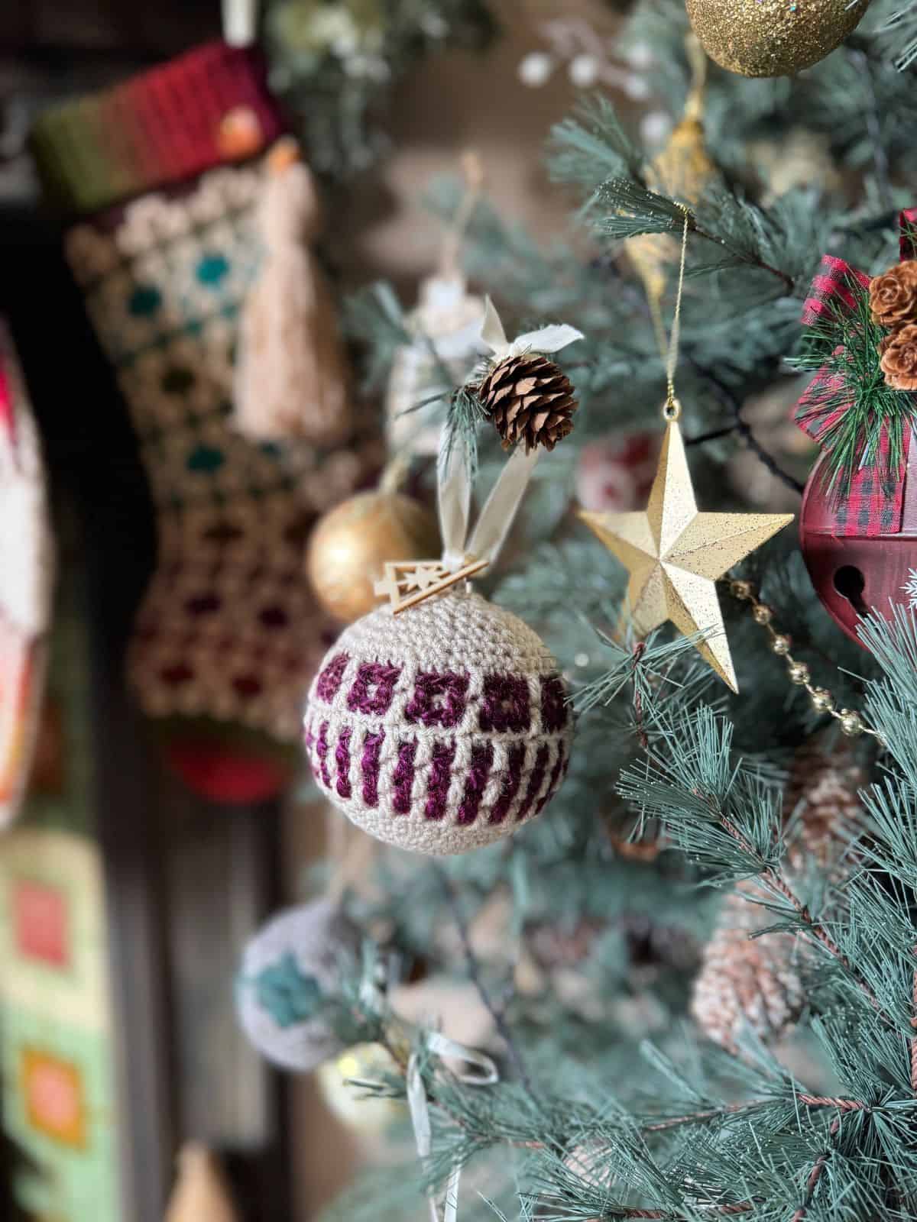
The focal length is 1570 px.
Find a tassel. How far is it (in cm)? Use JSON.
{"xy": [290, 323], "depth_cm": 84.1}
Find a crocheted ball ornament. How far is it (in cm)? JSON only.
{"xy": [439, 725], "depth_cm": 50.5}
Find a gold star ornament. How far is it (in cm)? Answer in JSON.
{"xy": [682, 555], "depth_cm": 53.2}
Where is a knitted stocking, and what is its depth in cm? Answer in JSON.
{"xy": [180, 409], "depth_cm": 91.9}
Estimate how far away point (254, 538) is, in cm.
93.7
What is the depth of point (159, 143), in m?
0.876
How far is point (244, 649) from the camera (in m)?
0.917
